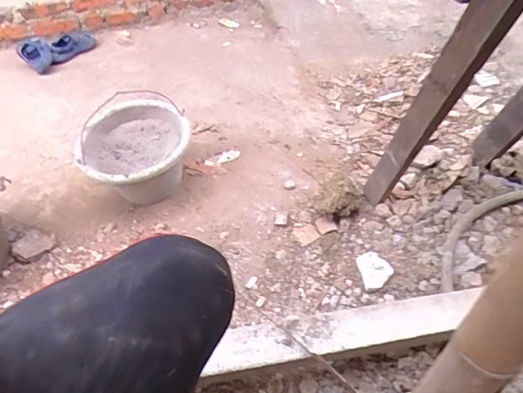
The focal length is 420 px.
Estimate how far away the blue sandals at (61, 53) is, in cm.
149.8
